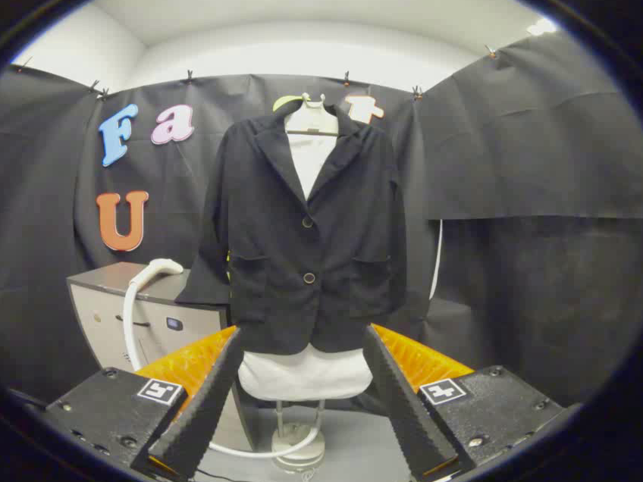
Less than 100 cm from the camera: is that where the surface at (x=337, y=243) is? Yes.
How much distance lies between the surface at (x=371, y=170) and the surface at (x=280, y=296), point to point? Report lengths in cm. 37.8 cm.
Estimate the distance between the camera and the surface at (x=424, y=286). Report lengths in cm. 108.6 cm.
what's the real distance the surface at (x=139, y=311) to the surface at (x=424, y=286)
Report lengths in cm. 113.6 cm.
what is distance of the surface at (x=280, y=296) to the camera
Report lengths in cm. 49.8 cm.
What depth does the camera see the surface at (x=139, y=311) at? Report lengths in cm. 46.0 cm.
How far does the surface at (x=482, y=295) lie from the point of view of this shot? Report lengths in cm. 75.7 cm.
